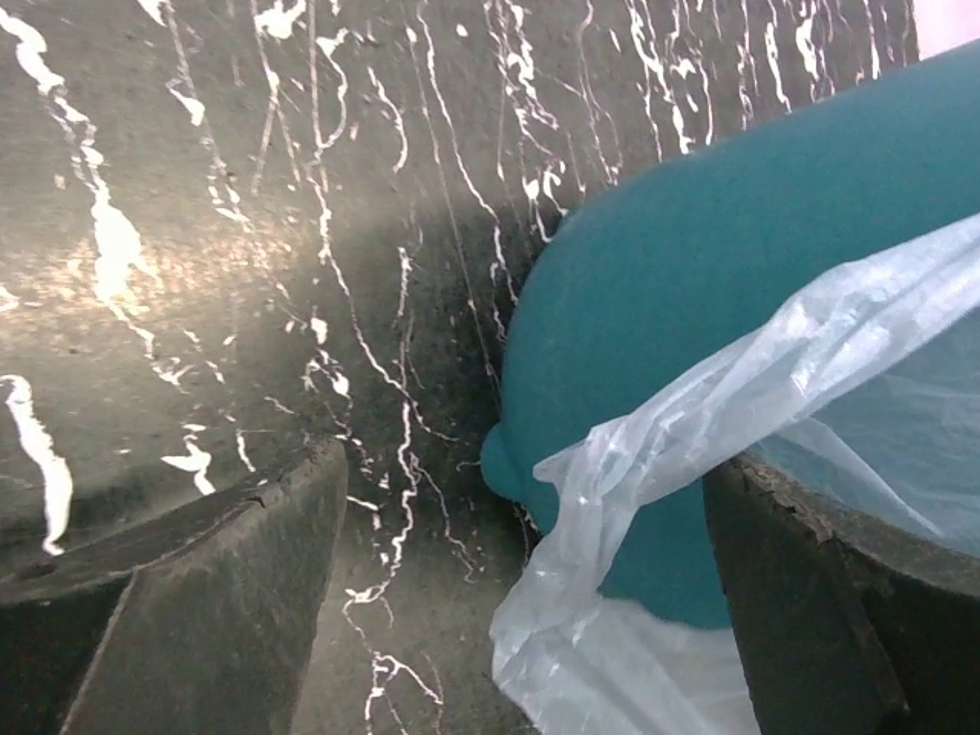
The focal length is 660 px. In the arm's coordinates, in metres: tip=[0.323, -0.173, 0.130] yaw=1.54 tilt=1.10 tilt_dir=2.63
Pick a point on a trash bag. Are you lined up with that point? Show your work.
Trash bag: pixel (962, 386)
Where the gripper would land if it went straight down: (305, 431)
Offset right in the picture ≈ 0.048 m
Offset up in the picture ≈ 0.014 m
Picture right, in the arm's axes = (cos(yaw), sin(yaw)) = (cos(1.54), sin(1.54)) = (0.031, 1.000)
Picture up, in the arm's axes = (-sin(yaw), cos(yaw)) = (-1.000, 0.031)
Move = offset right * picture right + offset up * picture up = 0.048 * (0.031, 1.000) + 0.014 * (-1.000, 0.031) = (-0.013, 0.048) m
Target = tip + move = (0.323, -0.173) + (-0.013, 0.048) = (0.310, -0.125) m
Distance to move = sqrt((-0.013)^2 + 0.048^2) = 0.050 m
Lined up (within 0.02 m)? 0.050 >= 0.02, so no
